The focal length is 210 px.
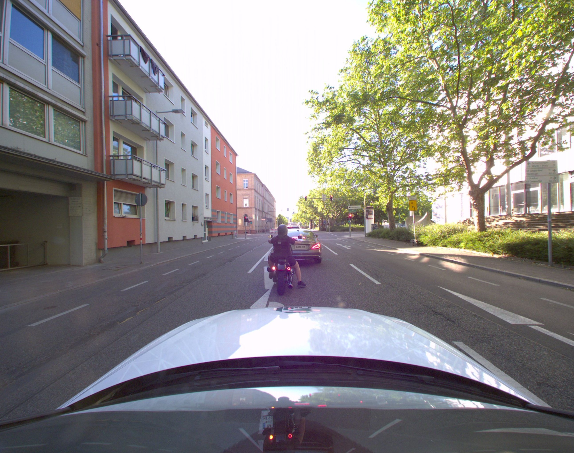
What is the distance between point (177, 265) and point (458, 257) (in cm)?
1245

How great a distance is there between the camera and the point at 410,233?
16.0 m

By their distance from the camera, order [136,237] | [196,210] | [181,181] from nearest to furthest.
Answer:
[136,237] < [181,181] < [196,210]

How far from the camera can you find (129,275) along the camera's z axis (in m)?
7.66

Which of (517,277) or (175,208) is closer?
(517,277)

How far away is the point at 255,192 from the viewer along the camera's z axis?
49808 mm

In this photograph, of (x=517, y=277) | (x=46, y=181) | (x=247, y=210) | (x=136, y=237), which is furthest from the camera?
(x=247, y=210)

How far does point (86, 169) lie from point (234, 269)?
775 cm

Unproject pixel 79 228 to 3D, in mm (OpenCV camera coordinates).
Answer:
(-8767, 125, 8890)

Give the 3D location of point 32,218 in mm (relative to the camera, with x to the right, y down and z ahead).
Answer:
(-10919, -289, 9070)

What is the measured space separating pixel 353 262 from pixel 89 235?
443 inches

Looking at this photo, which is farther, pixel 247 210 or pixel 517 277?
pixel 247 210

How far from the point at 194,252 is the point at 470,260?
14.4m

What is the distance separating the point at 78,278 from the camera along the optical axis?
7.04 meters

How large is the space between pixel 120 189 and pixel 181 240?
6786 mm

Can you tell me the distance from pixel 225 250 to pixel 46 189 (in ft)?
29.9

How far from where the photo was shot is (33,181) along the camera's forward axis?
7.66 m

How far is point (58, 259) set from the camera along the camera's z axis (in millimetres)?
9024

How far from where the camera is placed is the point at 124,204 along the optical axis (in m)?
11.4

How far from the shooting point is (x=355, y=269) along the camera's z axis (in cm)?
751

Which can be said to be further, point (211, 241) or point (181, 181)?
point (211, 241)

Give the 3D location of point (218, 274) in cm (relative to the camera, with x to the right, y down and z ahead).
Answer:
(-241, 163, 712)

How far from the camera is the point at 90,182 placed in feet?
30.3
